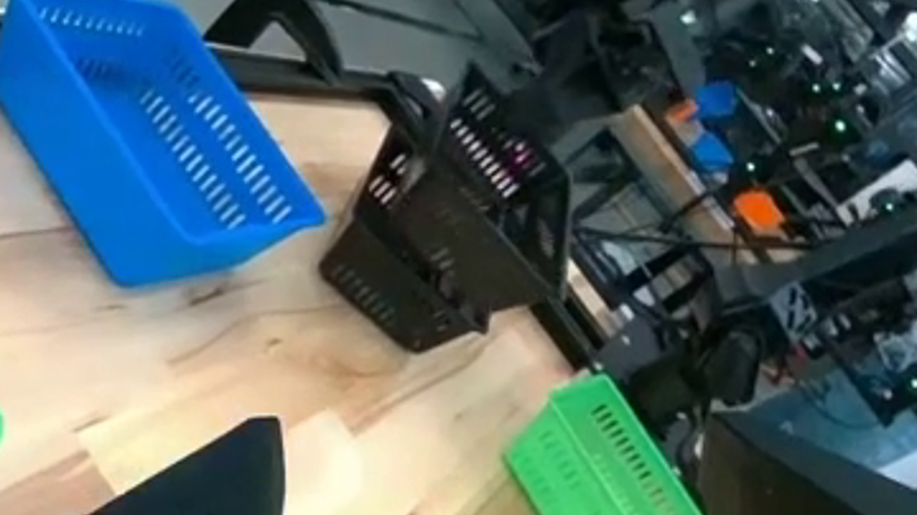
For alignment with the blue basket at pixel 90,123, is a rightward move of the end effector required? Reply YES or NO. NO.
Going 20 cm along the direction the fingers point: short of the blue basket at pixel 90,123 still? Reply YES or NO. YES.
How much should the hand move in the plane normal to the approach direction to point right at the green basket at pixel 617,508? Right by 0.110 m; down by 0.231 m.
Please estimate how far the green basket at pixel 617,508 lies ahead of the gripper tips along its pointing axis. About 0.336 m.
